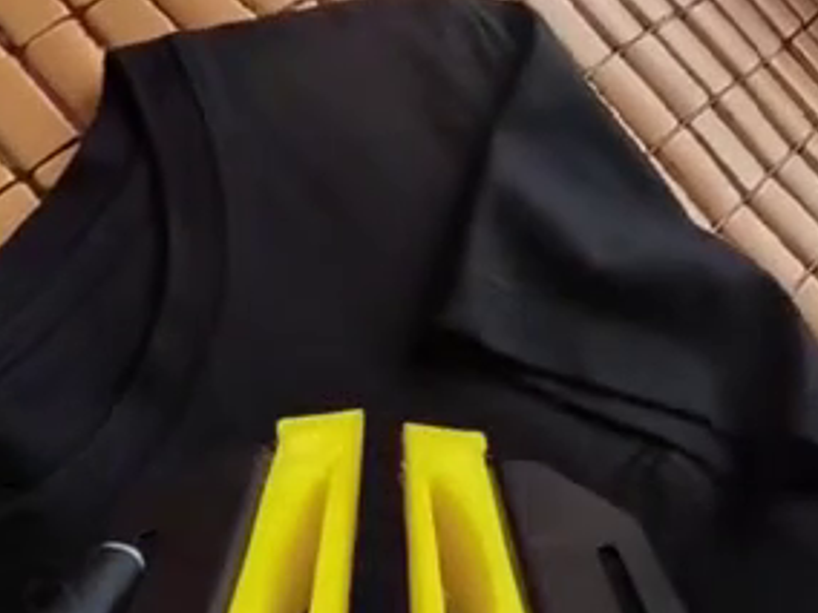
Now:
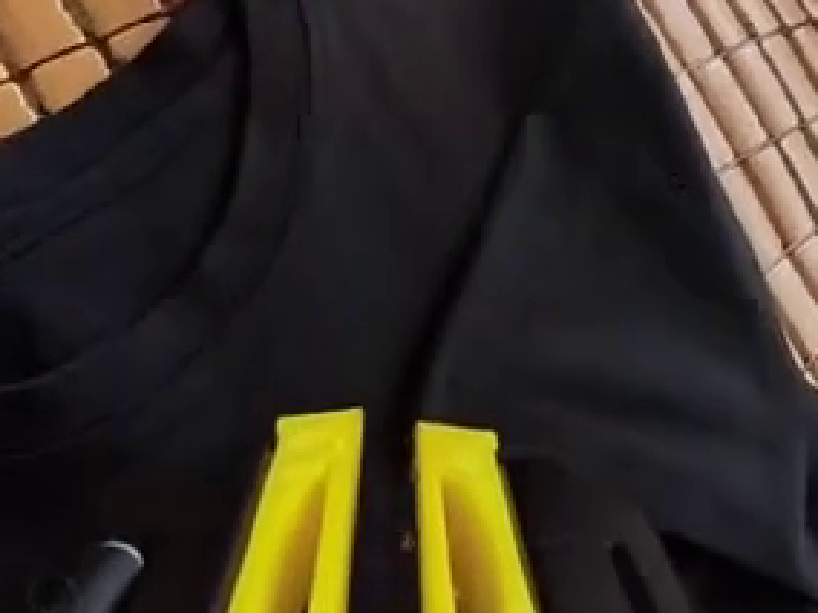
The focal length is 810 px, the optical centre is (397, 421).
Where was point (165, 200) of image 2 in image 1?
[109, 311]
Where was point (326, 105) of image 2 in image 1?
[240, 192]
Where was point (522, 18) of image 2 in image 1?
[412, 66]
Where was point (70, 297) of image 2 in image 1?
[40, 416]
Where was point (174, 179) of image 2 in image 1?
[113, 291]
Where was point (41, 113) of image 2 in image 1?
out of view
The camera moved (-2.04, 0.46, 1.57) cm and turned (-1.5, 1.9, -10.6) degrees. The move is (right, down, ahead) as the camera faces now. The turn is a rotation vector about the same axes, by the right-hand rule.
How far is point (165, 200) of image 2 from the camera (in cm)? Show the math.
In image 1: (109, 311)
Lens distortion: too large to triangulate
Depth by eye ≈ 19.0 cm
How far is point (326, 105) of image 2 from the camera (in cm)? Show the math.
In image 1: (240, 192)
Lens distortion: too large to triangulate
Depth by eye ≈ 20.6 cm
